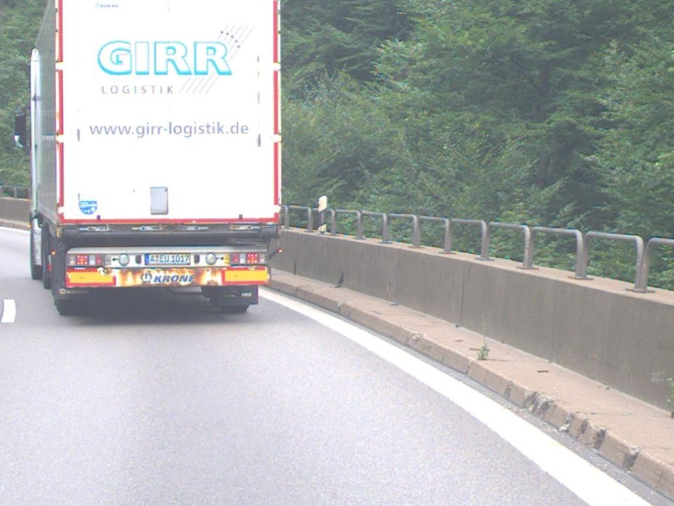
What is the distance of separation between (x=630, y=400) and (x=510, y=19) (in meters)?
42.3

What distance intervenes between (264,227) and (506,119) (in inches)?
1215

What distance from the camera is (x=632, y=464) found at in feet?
44.5

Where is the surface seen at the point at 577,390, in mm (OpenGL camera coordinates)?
(1691, -960, -17201)

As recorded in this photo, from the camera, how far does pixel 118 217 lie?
88.3 feet

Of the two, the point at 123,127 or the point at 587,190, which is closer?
the point at 123,127

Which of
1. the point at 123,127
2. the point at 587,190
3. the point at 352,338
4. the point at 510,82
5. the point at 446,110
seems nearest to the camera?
the point at 352,338

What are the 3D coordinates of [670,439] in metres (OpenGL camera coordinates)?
(1.88, -1.05, -13.80)

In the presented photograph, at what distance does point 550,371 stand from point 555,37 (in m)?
40.7

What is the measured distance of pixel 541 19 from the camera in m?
59.6

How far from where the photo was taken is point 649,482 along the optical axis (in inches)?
503

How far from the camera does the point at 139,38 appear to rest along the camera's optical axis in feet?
88.1

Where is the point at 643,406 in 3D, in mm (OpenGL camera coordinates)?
(2030, -1008, -16176)

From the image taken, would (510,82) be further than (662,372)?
Yes

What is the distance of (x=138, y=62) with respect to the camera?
2688 cm

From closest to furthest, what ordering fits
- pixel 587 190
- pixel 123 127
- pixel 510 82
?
pixel 123 127
pixel 510 82
pixel 587 190

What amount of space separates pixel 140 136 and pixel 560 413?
37.4 ft

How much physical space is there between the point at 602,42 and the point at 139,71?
33986 millimetres

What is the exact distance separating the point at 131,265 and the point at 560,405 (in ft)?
37.1

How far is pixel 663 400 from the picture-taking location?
655 inches

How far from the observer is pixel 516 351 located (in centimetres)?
2132

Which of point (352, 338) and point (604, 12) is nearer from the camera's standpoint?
point (352, 338)

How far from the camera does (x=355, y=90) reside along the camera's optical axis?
2864 inches
